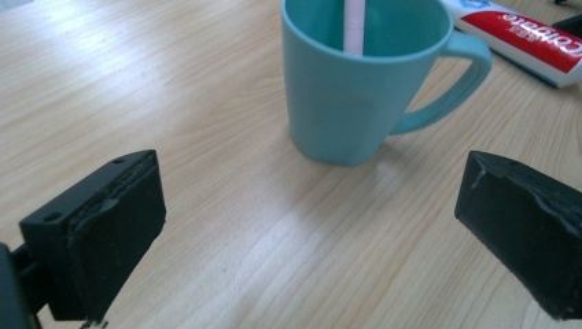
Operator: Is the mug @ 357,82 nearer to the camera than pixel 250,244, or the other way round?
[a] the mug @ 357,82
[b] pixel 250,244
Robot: [a]
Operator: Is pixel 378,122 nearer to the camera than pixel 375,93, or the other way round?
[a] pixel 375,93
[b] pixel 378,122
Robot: [a]
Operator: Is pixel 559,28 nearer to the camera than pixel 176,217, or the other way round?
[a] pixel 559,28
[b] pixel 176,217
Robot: [b]
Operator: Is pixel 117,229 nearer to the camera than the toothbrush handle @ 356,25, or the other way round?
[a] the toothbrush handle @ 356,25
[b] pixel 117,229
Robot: [b]
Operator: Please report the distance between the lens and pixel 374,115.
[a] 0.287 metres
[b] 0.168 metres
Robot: [b]
